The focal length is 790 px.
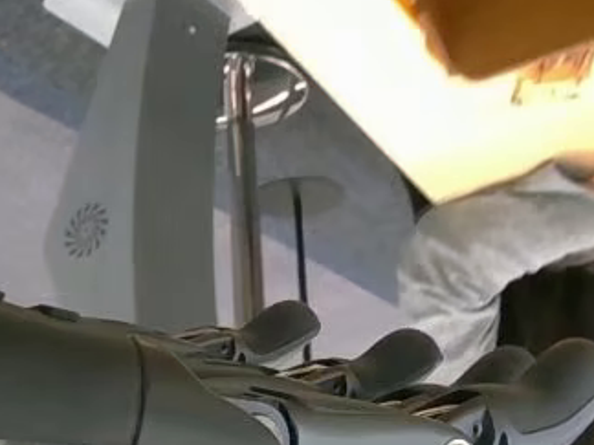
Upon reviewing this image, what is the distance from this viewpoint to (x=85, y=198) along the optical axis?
54.41 inches

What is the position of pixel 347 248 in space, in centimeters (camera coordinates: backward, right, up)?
(-312.8, 20.7, -9.9)

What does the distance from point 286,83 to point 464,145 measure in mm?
1416

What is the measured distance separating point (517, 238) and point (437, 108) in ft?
0.573

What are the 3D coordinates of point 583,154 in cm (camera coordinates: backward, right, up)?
(-67.0, 25.2, 5.9)

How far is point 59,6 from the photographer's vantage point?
5.295ft

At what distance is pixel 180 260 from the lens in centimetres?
135.2

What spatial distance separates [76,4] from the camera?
1.604 meters

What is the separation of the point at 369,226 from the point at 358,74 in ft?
8.004

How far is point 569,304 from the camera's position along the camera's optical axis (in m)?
0.845

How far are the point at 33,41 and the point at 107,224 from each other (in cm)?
63.1

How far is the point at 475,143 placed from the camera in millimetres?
631

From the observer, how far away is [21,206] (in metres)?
2.487

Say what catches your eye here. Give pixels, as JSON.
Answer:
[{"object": "small card", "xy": [558, 70]}]

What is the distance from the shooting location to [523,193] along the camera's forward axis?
0.702 metres

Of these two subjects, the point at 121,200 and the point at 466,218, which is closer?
the point at 466,218
